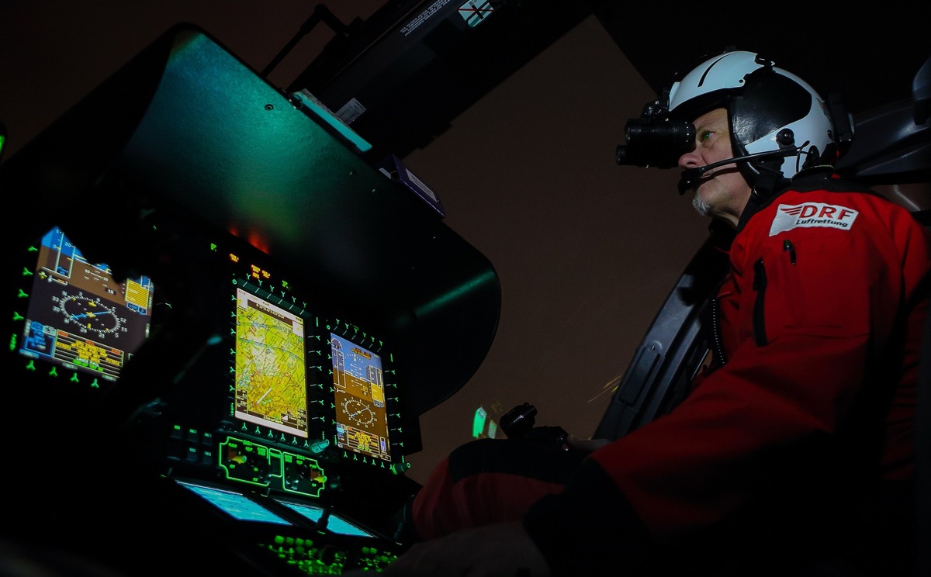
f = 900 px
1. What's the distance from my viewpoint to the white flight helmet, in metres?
1.48 m.
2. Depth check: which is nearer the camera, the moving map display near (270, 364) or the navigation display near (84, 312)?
The navigation display.
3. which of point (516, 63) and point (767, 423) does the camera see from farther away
Point (516, 63).
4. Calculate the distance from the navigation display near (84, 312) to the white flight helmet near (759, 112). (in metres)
1.09 m.
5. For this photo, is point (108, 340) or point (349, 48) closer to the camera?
Point (108, 340).
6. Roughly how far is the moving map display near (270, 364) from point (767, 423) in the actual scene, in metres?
0.85 m.
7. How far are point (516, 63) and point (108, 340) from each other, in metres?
1.25 m.
